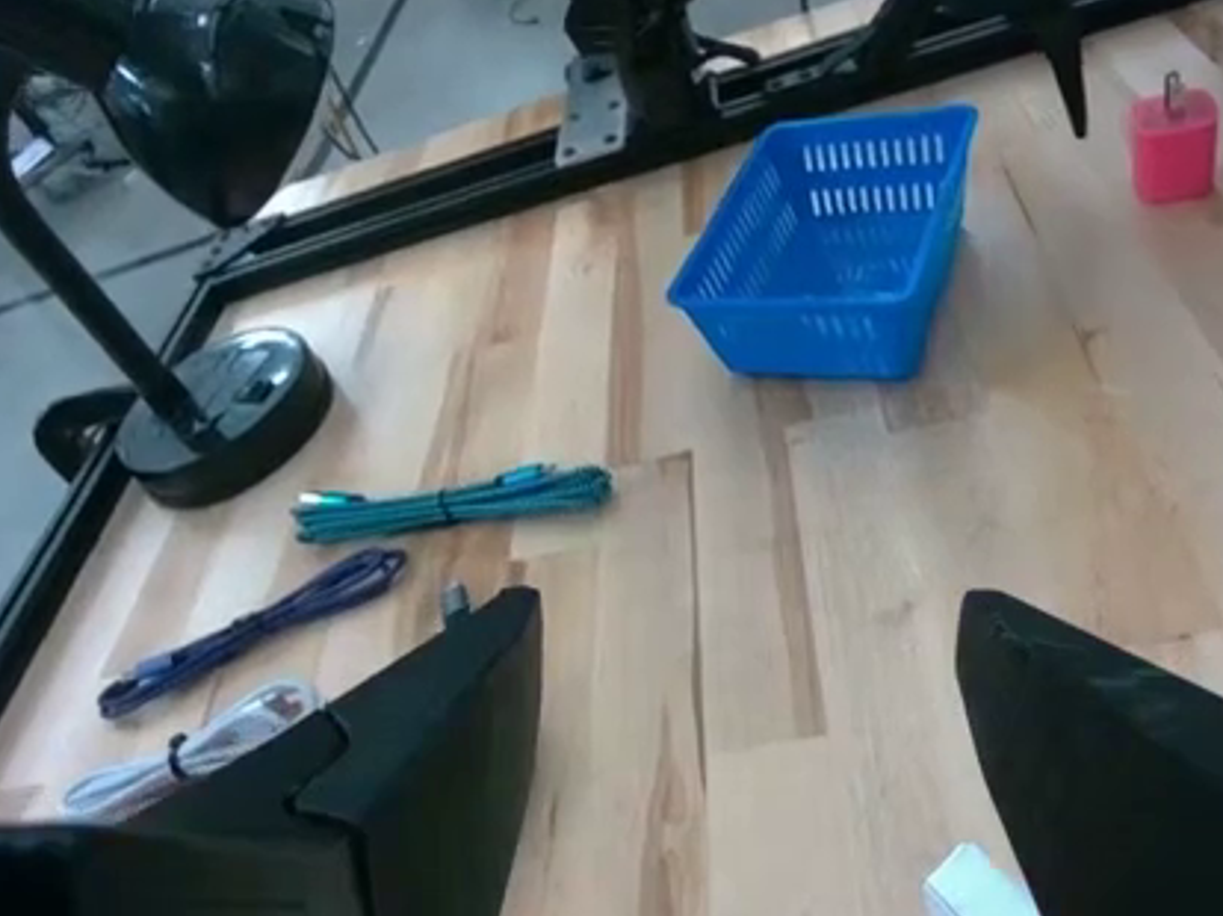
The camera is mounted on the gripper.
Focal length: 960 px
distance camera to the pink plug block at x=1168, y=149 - 43 centimetres
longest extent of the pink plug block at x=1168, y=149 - 6 centimetres
